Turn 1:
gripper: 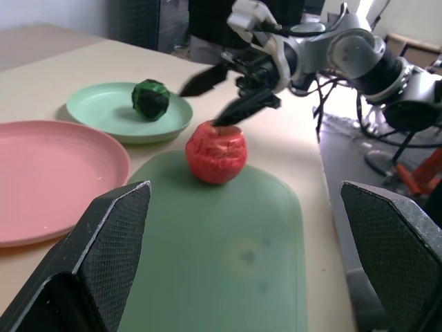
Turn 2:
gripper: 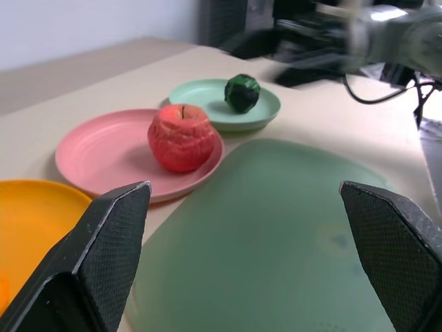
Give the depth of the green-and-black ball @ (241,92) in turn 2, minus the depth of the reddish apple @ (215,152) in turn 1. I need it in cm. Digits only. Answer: 13.3
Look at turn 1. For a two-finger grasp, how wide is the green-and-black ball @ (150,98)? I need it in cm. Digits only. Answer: 5.9
